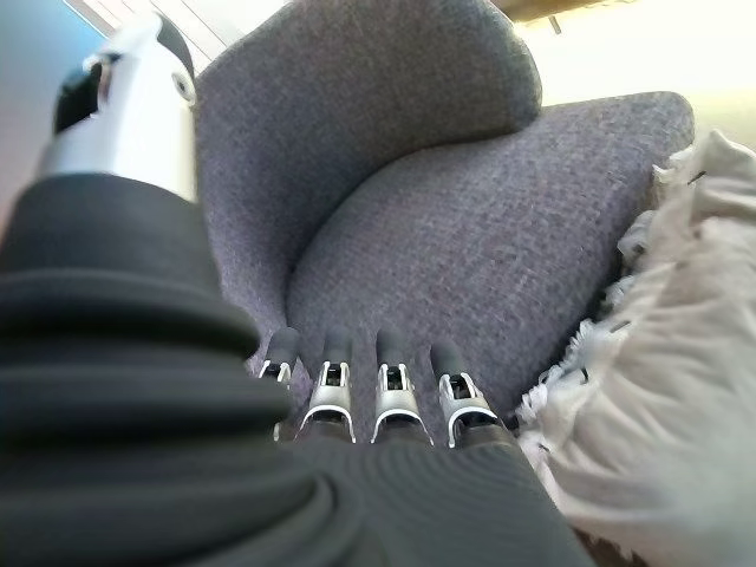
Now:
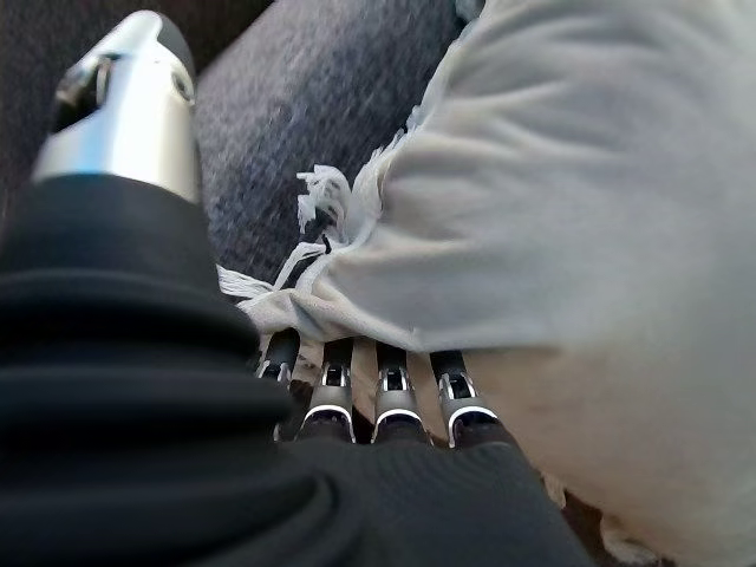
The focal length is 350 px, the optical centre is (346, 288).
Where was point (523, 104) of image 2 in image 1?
[631, 361]
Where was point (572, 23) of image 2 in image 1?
[665, 327]
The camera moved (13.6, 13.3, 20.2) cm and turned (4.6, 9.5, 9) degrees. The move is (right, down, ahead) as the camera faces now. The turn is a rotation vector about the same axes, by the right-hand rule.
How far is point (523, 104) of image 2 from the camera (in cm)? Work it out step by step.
Same point in image 1: (631, 361)
Lens distortion: small
Corrected for the turn = (631, 361) rotated by (-4.6, -9.5, -9) degrees = (557, 344)
Parallax in y = 344 - 104 = 240 px
Pixels from centre = 344 - 288 = 56 px
Depth = (focal length * move down - pixels from centre * move ahead) / parallax = (350 * 13.3 - 56 * 20.2) / 240 = (4655 - 1131.2) / 240 = 3523.8 / 240 = 14.7 cm
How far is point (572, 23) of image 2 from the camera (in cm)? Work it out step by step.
Same point in image 1: (665, 327)
Lens distortion: small
Corrected for the turn = (665, 327) rotated by (-4.6, -9.5, -9) degrees = (577, 309)
Parallax in y = 309 - 23 = 286 px
Pixels from centre = 309 - 288 = 21 px
Depth = (focal length * move down - pixels from centre * move ahead) / parallax = (350 * 13.3 - 21 * 20.2) / 286 = (4655 - 424.2) / 286 = 4230.8 / 286 = 14.8 cm
